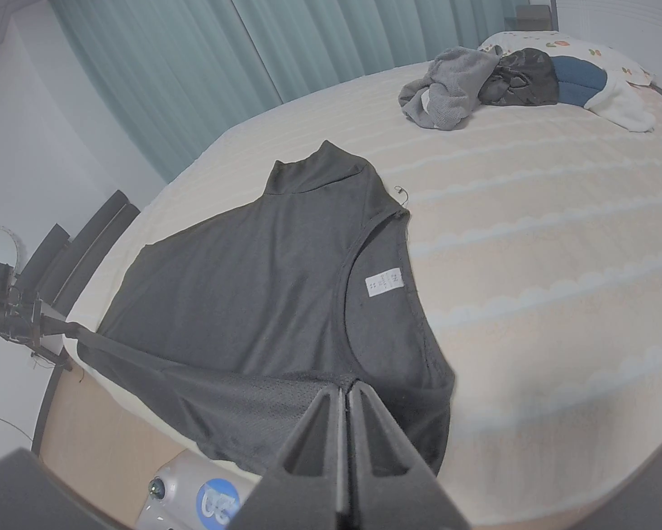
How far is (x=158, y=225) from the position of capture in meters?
0.582

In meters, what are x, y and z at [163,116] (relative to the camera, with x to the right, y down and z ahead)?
(-1.417, -1.240, 1.522)

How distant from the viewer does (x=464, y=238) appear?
0.675 feet

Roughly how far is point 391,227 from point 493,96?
0.412 m

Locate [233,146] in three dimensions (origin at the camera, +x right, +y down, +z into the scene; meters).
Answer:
(-0.399, -0.481, 0.858)

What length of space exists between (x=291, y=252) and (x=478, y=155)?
28.7 centimetres

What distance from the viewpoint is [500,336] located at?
0.463 ft

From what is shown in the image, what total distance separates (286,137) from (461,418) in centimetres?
72.9

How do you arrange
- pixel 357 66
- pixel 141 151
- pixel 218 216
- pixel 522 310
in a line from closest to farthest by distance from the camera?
pixel 522 310 < pixel 218 216 < pixel 357 66 < pixel 141 151

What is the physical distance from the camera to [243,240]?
0.330 metres

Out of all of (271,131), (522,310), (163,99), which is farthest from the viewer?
(163,99)

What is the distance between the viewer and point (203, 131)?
5.344ft

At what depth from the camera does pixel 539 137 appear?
0.829ft

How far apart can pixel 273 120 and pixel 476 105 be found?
2.740ft

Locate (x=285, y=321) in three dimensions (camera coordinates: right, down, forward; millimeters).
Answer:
(-43, 53, 216)

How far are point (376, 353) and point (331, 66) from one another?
160.3 cm

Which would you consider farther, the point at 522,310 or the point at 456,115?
the point at 456,115

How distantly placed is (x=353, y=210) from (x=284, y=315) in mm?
149

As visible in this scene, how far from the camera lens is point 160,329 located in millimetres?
277

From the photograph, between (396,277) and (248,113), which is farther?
(248,113)

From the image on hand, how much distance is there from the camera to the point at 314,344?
0.192m

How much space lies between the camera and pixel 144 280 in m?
0.386

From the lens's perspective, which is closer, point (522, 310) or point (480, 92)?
point (522, 310)
